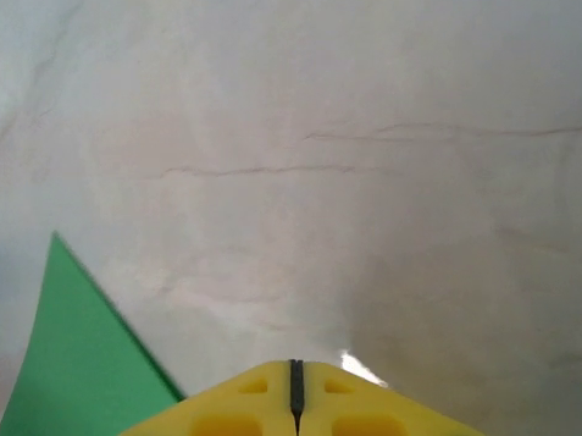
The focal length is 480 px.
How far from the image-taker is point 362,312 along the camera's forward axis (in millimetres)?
97

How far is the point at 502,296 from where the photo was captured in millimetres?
80

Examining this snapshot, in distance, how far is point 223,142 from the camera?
11.1cm

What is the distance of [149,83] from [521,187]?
93 millimetres

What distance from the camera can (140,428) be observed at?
6.8cm

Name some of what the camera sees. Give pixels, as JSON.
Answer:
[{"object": "sheet", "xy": [78, 379]}]

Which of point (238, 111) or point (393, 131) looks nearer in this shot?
point (393, 131)

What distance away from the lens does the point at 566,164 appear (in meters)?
0.070

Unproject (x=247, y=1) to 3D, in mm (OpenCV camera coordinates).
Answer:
(-9, -45, 99)

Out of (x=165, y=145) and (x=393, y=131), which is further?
(x=165, y=145)

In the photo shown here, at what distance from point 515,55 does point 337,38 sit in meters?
0.032

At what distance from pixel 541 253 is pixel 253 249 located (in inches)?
2.40

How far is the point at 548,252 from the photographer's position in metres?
0.074

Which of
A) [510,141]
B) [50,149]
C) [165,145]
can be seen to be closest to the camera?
[510,141]

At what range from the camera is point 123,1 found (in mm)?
123

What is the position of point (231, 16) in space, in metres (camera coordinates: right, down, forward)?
(-0.013, -0.044, 0.103)

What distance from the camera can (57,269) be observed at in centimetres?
17.4
